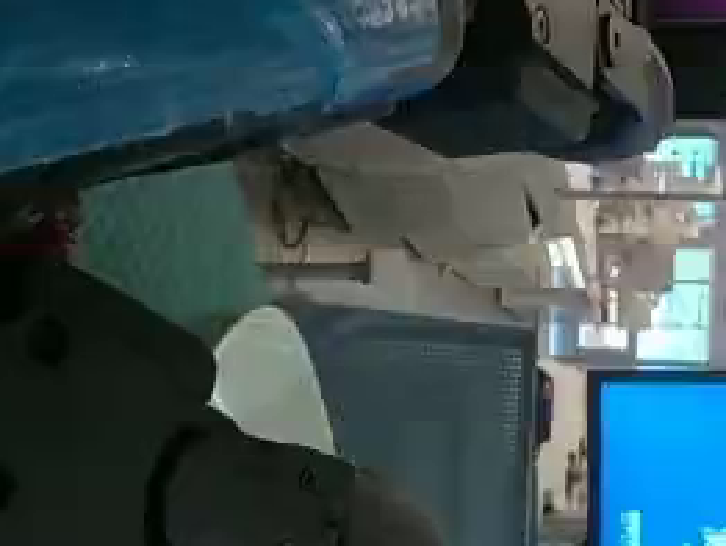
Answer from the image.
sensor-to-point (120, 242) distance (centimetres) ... 40
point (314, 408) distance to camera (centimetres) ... 44
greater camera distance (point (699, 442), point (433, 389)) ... point (699, 442)
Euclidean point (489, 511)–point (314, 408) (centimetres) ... 79
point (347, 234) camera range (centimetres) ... 362
